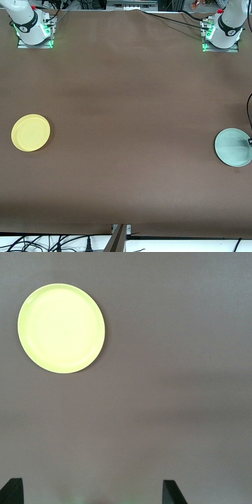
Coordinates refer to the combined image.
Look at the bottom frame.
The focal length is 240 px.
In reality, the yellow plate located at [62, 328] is 186 mm wide.
